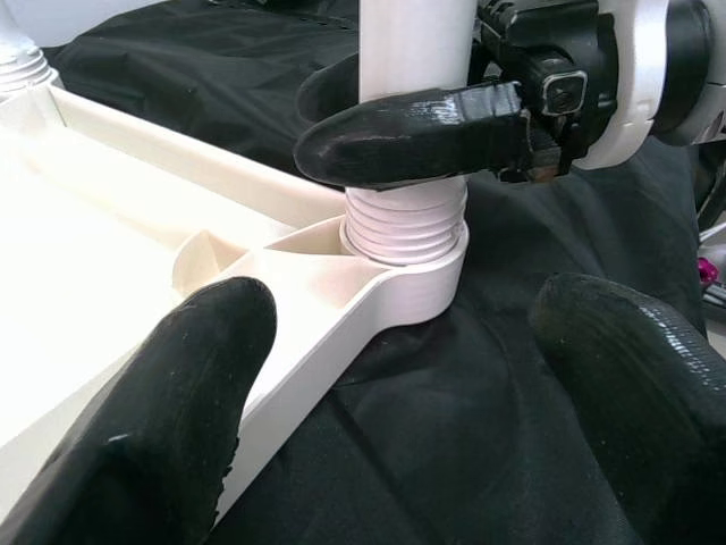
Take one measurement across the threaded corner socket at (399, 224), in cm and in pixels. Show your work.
Actual size ~ 5.5 cm
Endpoints: (340, 230), (463, 218)
Apparent size = sqrt((463 - 340)**2 + (230 - 218)**2) = 124 px
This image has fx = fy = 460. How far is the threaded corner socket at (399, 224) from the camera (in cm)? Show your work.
Depth = focal length * actual size / apparent size = 460 * 5.5 / 124 = 20.4 cm
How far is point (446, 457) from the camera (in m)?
0.184
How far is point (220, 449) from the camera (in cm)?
7.0
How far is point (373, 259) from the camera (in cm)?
20.5
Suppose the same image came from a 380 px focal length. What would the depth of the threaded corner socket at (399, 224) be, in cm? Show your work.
Depth = focal length * actual size / apparent size = 380 * 5.5 / 124 = 16.9 cm
